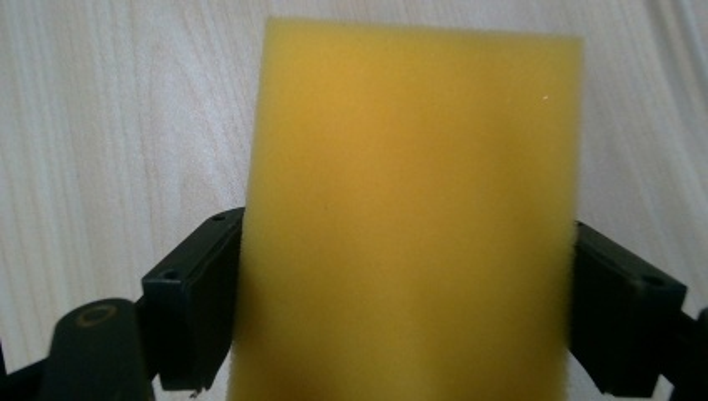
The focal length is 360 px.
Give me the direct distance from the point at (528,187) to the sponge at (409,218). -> 0.9 inches
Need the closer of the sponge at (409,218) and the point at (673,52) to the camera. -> the sponge at (409,218)
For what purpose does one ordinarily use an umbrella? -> An umbrella is ordinarily used to shelter a person from rain or sun.
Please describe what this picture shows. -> A yellow, sponge-like block is positioned between two black gripper fingers above a pale surface with a wood-grain pattern.
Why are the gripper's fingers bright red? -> The gripper's fingers are black, not red.
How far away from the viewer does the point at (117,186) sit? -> 4.5 inches
